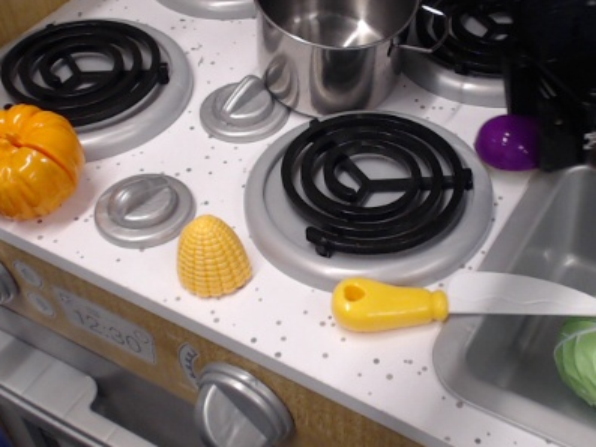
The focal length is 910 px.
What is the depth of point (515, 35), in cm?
49.5
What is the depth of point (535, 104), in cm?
51.9
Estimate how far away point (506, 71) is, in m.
0.499
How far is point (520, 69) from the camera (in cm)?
49.9
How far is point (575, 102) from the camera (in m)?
0.449
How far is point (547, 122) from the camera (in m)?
0.461
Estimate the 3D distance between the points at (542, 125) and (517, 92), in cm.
4.7
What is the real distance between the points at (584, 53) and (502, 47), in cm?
5.4
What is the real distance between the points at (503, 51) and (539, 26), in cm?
5.2
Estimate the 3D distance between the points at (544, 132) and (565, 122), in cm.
1.6
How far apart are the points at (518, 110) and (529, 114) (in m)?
0.009
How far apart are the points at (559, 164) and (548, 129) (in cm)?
3.4
